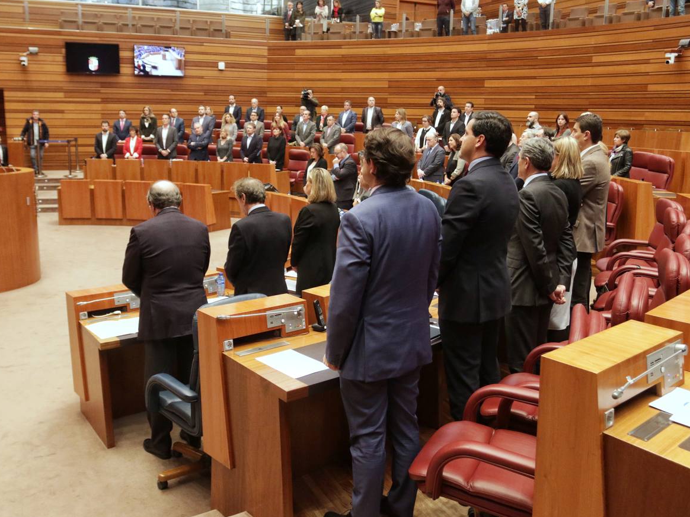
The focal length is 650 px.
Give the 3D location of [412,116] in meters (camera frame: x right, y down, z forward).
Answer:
(1.33, -2.79, 12.80)

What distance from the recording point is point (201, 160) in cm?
1072

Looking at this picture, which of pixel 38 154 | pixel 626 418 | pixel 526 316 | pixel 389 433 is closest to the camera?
pixel 626 418

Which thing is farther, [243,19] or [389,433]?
[243,19]

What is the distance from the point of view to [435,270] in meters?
2.04

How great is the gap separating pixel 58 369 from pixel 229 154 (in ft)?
20.4

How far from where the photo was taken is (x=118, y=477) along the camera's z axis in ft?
9.74

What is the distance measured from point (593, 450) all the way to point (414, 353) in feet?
2.19

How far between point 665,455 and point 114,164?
984cm

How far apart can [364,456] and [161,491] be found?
1.33 meters

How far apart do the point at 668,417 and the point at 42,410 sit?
332 cm

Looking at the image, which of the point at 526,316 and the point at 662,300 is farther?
the point at 526,316

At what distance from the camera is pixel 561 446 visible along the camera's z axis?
55.4 inches

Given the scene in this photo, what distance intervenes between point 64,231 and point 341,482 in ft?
25.3

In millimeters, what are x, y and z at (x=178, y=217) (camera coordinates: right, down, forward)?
(-801, -200, 3126)

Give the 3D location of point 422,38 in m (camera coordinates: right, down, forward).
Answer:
(1.51, -4.27, 12.65)

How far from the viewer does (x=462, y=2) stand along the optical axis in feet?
41.1

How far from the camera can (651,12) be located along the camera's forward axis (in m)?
9.78

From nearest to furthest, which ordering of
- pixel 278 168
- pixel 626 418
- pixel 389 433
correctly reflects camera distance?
pixel 626 418, pixel 389 433, pixel 278 168

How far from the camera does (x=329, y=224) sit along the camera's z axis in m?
3.76

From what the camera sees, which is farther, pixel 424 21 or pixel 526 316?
pixel 424 21

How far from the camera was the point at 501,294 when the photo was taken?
2450 millimetres

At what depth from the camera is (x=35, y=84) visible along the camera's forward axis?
42.7 feet
